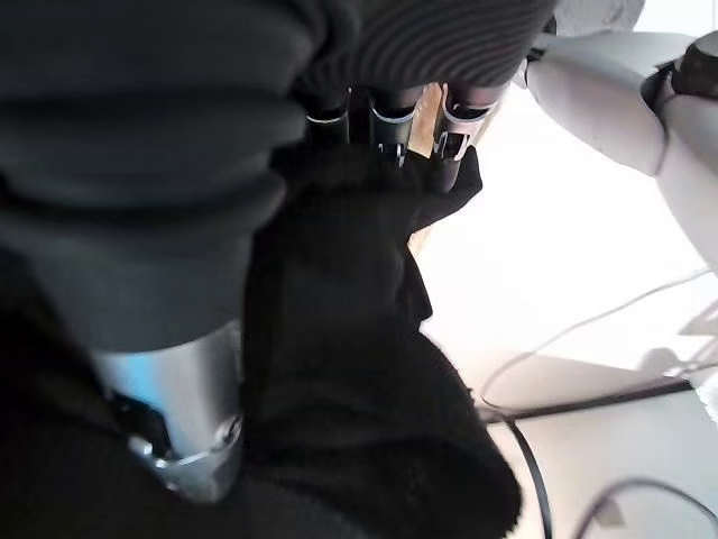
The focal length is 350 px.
front-most of the point at (488, 75), the point at (656, 130): the point at (488, 75)
